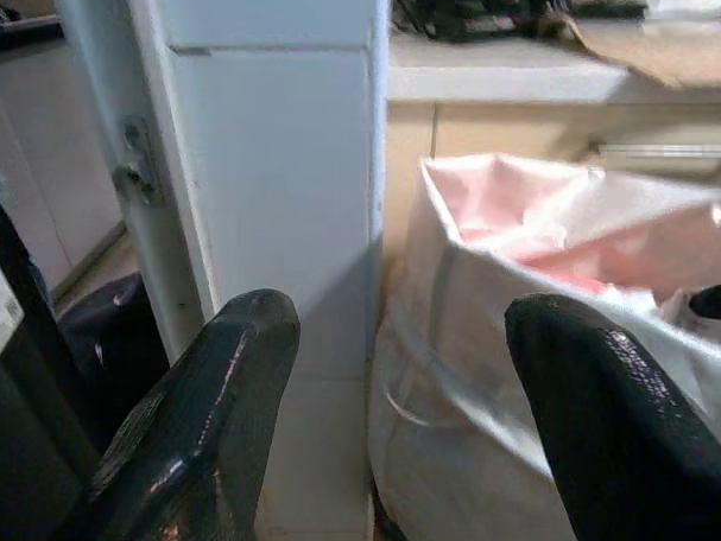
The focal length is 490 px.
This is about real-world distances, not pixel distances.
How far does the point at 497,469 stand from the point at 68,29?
39.0cm

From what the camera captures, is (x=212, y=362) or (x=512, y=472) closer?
(x=212, y=362)

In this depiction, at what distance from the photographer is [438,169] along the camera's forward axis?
1.351 ft

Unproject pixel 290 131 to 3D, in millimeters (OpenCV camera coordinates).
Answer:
(-48, -95, 328)

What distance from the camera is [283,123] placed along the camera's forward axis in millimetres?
325

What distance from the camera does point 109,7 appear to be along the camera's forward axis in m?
0.277

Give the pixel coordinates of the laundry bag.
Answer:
[491, 374]

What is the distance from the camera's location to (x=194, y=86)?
0.307 meters

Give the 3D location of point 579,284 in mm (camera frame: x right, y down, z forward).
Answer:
(235, 15, 516)

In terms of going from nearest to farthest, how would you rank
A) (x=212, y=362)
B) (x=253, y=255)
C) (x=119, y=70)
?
(x=212, y=362), (x=119, y=70), (x=253, y=255)

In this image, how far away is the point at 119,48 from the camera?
290mm

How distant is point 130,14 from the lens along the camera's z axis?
0.280 metres

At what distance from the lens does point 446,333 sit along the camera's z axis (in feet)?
1.089

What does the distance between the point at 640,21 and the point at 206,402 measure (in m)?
1.031

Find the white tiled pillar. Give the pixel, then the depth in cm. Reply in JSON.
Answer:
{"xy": [278, 183], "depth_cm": 35.1}

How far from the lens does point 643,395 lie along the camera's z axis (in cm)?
6.4

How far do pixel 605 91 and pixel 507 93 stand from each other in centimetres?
10.8

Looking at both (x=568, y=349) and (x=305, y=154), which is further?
(x=305, y=154)
